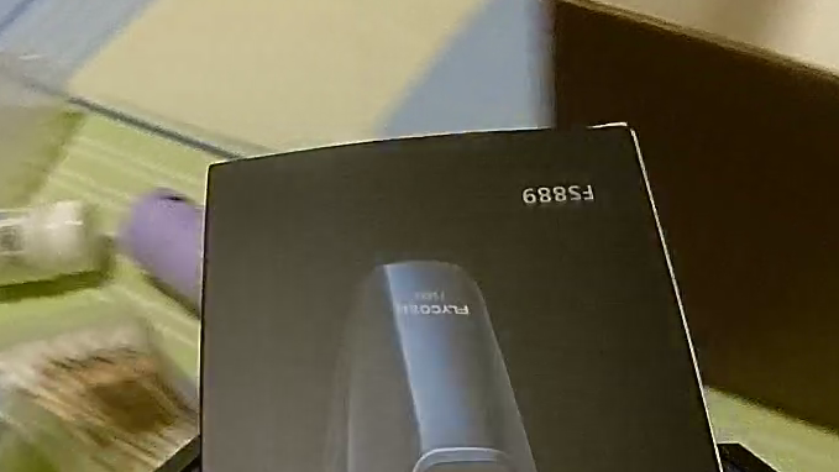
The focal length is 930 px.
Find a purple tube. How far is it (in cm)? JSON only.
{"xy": [166, 224], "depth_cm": 28.8}
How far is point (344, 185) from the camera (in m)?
0.14
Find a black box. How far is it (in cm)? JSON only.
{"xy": [461, 463], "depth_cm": 11.4}
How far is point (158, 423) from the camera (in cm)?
23.3
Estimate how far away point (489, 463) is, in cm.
11.4
